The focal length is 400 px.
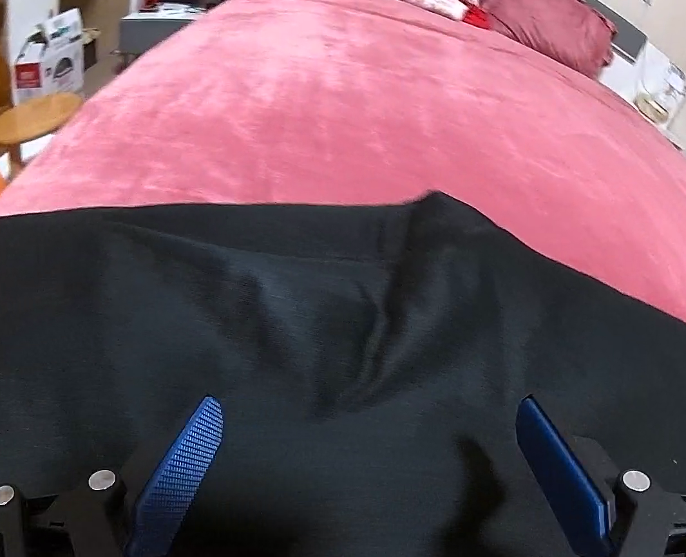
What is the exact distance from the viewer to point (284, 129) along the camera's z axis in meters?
0.28

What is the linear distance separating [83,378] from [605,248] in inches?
14.18

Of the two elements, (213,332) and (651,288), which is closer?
(213,332)

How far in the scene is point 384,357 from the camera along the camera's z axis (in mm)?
152

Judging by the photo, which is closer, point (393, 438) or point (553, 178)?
point (393, 438)

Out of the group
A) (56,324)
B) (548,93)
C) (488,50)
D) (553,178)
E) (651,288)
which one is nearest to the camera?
(56,324)

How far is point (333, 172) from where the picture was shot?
0.25 m

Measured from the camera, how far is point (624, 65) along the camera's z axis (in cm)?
145.1

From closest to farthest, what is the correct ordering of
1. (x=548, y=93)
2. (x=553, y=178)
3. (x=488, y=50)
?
(x=553, y=178) → (x=548, y=93) → (x=488, y=50)

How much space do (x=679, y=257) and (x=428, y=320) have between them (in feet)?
1.29

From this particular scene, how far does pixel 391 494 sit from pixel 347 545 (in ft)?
0.08

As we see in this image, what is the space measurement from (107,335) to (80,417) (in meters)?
0.03

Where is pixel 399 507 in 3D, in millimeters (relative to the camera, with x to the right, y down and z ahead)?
(18, 76, 115)

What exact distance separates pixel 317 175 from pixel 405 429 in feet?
0.55

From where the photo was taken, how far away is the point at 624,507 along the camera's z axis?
0.06 m

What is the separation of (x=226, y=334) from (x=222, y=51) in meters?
0.38

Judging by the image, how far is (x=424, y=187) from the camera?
0.861 ft

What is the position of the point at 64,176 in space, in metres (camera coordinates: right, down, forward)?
(-0.185, -0.068, 0.208)

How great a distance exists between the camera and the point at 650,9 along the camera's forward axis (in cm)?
124.9

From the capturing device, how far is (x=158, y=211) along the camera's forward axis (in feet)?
0.57

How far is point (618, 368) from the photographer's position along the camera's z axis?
0.17 meters

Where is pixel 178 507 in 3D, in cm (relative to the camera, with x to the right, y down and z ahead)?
(-4.0, 5.4, 7.8)

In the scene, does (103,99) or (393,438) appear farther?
(103,99)
